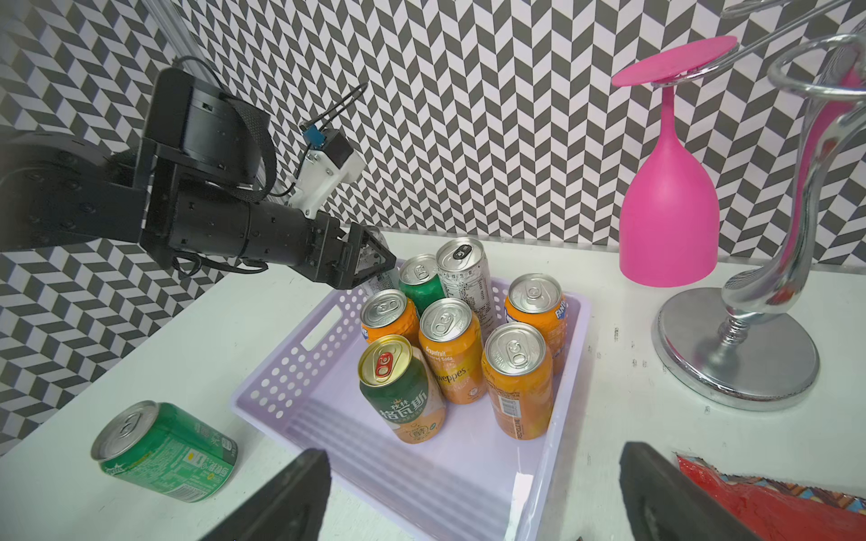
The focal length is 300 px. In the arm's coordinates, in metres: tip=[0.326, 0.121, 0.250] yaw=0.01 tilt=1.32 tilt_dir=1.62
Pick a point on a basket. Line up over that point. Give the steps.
Basket: pixel (290, 374)
Where the gripper would land: below the image
Offset right in the image ≈ -0.260 m
Offset up in the image ≈ 0.185 m
Image right, in the arm's axes = (cos(yaw), sin(yaw)) = (cos(0.01), sin(0.01)) = (1.000, 0.010)
Image up, in the arm's axes = (-sin(yaw), cos(yaw)) = (-0.010, 1.000)
Move = offset right × image right + offset up × image up = -0.260 × (1.000, 0.010) + 0.185 × (-0.010, 1.000) = (-0.262, 0.182) m
Goal = tip + move = (0.326, 0.121) + (-0.262, 0.182) = (0.064, 0.303) m
Distance to move = √((-0.262)² + 0.182²) = 0.319 m
Lined up to begin with (within 0.02 m)? 0.319 ≥ 0.02, so no
